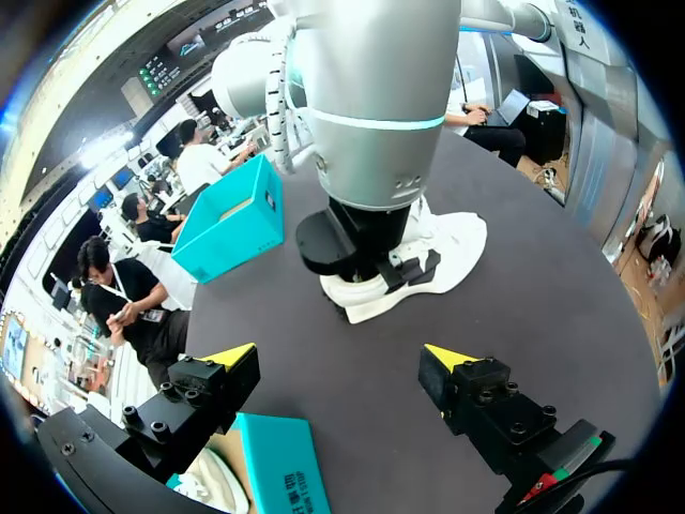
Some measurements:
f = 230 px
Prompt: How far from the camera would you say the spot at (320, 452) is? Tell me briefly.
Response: The depth is 243 millimeters.

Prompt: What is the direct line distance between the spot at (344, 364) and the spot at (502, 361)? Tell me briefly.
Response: roughly 239 millimeters

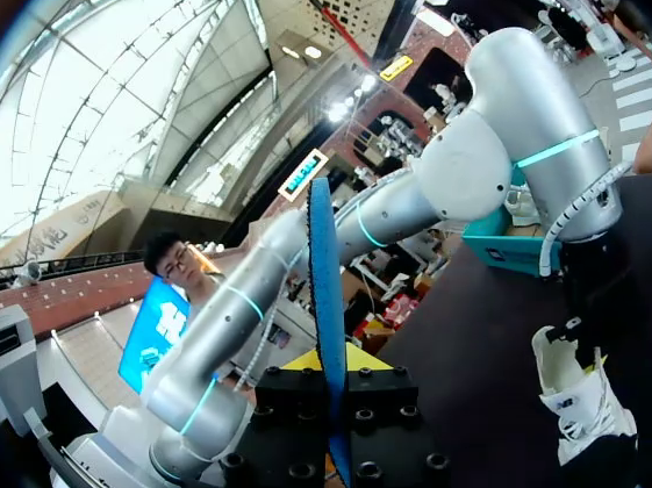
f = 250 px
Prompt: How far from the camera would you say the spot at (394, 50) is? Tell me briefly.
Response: The depth is 4490 millimeters.

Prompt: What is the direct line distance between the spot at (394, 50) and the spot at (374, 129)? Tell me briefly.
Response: roughly 2328 millimeters

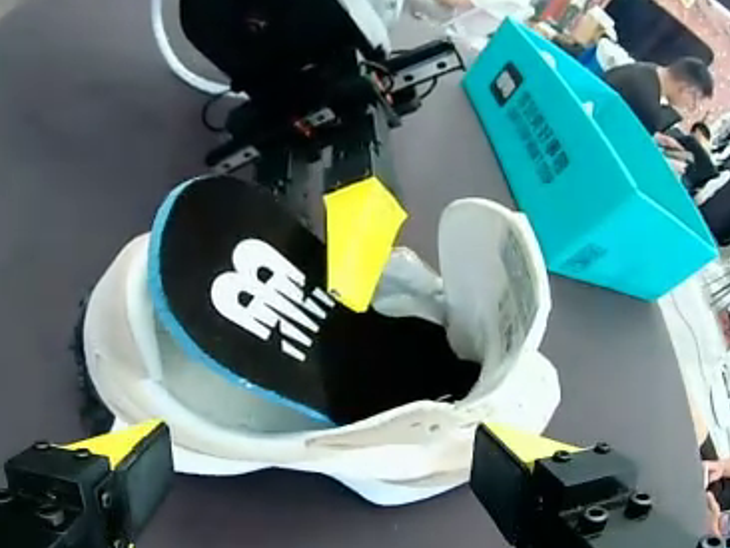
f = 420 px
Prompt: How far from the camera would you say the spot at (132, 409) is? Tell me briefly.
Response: The depth is 125 millimeters.

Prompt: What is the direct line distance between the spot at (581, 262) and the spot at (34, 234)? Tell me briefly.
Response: roughly 498 millimeters

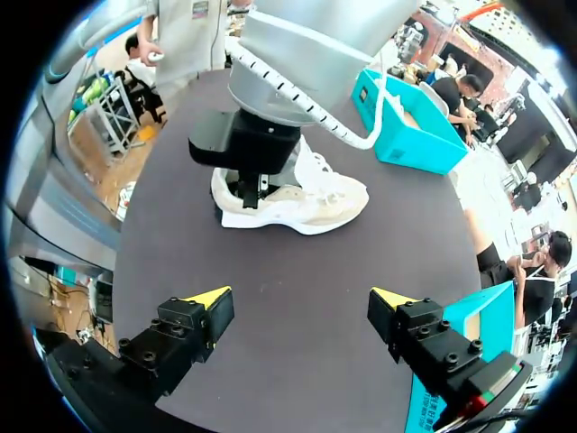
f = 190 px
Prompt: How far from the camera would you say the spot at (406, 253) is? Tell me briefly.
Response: The depth is 373 millimeters.

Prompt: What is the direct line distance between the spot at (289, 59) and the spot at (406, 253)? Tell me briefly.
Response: roughly 413 millimeters

